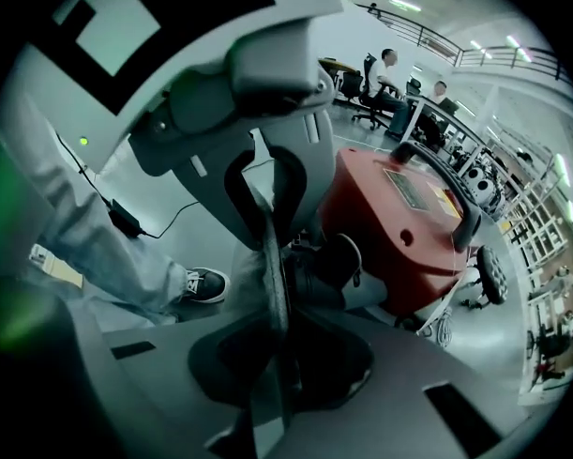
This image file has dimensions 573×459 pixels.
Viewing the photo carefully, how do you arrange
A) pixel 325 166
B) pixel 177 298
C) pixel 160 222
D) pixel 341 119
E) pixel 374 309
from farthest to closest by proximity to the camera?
pixel 341 119, pixel 160 222, pixel 177 298, pixel 374 309, pixel 325 166

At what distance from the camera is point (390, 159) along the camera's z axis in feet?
0.471

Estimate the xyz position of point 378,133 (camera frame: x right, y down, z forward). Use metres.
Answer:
(1.282, -1.341, 1.567)

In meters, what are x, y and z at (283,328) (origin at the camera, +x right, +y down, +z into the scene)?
(-0.001, 0.053, 0.067)

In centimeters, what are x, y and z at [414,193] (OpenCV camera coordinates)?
(12.9, -3.6, 11.2)

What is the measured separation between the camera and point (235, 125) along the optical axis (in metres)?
0.064

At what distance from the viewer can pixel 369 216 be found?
9.1 cm

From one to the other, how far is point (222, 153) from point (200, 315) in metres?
0.506

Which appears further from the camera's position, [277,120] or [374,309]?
[374,309]

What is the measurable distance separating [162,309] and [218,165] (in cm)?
49.9

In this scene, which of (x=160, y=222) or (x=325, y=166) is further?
(x=160, y=222)

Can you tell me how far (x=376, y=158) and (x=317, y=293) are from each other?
155mm

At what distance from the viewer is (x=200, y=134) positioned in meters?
0.061

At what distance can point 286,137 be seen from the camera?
0.078m

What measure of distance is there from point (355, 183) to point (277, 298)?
9.9 cm

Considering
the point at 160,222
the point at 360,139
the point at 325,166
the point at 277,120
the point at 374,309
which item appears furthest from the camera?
the point at 360,139

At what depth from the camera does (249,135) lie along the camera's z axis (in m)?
0.074

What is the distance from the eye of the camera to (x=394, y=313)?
0.363 ft

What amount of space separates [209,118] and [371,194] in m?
0.113

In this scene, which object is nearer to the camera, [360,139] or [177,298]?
[177,298]

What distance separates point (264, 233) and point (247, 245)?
0.066ft

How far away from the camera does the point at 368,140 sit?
52.58 inches

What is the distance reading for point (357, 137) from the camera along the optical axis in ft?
4.347
